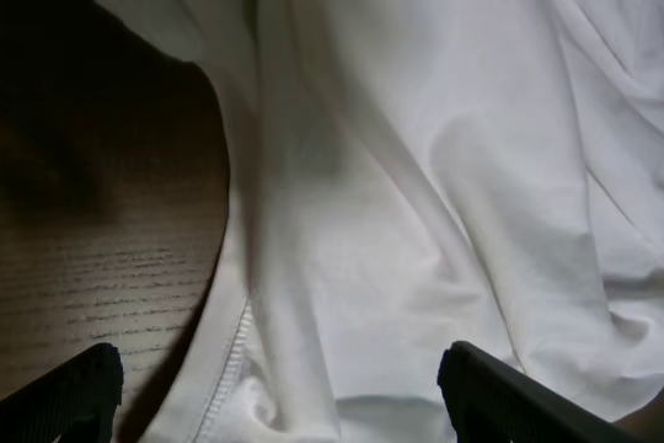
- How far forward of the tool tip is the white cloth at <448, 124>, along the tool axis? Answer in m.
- 0.100 metres
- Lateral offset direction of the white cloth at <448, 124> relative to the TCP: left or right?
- right
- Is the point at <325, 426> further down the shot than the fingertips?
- yes
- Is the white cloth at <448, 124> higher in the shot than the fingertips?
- yes
